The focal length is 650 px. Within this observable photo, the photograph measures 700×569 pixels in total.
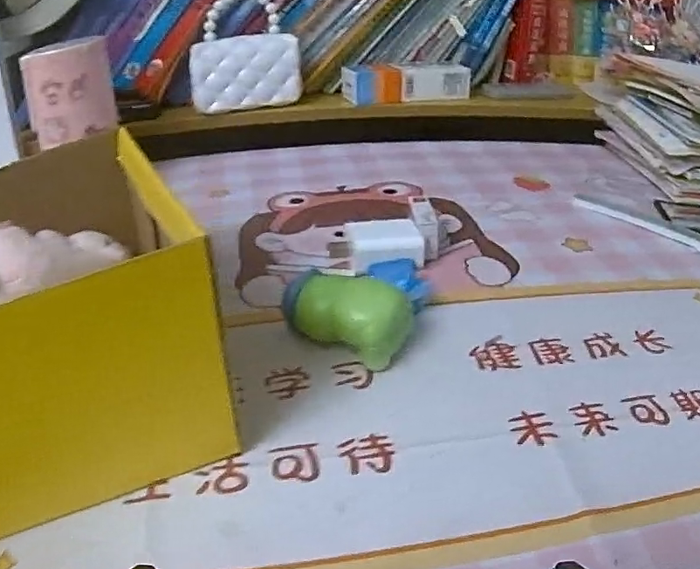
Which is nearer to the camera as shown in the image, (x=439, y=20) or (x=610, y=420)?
(x=610, y=420)

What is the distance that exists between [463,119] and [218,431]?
0.594m

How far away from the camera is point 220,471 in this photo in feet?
1.018

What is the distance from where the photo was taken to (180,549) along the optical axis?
26.8 centimetres

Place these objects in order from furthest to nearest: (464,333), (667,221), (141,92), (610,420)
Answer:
1. (141,92)
2. (667,221)
3. (464,333)
4. (610,420)

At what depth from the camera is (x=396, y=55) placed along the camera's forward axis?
802mm

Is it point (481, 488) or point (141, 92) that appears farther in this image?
point (141, 92)

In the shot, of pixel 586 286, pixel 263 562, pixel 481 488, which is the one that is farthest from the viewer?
pixel 586 286

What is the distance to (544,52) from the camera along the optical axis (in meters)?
0.866

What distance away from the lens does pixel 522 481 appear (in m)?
0.301

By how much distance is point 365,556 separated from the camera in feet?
0.869

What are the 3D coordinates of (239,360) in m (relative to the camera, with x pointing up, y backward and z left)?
(-0.045, -0.390, 0.067)

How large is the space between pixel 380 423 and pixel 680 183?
0.464 metres

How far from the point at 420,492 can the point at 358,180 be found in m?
0.410

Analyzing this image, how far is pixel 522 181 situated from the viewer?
65.2 centimetres

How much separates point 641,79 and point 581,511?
584mm

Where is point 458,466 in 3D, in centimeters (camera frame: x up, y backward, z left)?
(-8.9, -31.1, -5.4)

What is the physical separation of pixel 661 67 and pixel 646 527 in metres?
0.549

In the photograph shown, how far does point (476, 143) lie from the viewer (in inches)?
30.14

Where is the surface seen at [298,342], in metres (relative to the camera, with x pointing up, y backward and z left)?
(-0.036, -0.406, 0.032)

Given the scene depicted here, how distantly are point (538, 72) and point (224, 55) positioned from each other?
0.423m

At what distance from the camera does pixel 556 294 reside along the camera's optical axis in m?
0.456

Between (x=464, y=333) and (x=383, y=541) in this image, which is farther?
(x=464, y=333)
